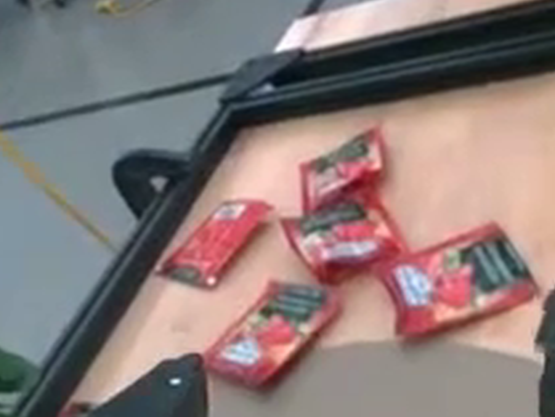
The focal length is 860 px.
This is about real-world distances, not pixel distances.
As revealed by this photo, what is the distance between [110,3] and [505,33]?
13.828 feet

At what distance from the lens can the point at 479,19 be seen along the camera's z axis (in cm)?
63.9

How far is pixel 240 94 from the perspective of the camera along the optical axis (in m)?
0.713

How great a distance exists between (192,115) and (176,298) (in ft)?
8.157

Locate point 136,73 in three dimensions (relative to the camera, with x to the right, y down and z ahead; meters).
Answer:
(-0.585, -0.562, 3.598)

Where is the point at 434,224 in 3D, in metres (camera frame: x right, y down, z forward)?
(0.091, 0.009, 0.502)

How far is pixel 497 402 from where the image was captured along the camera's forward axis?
38.3cm

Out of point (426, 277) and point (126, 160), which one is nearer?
point (426, 277)

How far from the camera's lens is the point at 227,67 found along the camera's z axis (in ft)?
10.550

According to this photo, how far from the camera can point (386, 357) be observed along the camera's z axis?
0.435 metres

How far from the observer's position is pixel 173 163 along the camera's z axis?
65.6 cm

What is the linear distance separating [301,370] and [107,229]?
224.6 centimetres

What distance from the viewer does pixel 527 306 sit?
42.0 centimetres

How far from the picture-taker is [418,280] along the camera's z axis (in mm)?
454

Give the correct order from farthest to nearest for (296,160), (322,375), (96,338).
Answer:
1. (296,160)
2. (96,338)
3. (322,375)

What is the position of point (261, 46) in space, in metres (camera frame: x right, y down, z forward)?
(-0.059, -0.601, 3.217)

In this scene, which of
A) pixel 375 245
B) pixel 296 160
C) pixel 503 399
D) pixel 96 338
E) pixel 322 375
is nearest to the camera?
pixel 503 399

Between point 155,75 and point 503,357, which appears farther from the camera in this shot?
point 155,75

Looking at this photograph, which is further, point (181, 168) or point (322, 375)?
point (181, 168)

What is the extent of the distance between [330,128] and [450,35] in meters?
0.113

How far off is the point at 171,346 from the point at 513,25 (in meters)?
0.329

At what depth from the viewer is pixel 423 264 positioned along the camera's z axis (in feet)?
1.518

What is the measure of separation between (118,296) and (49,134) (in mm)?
3077
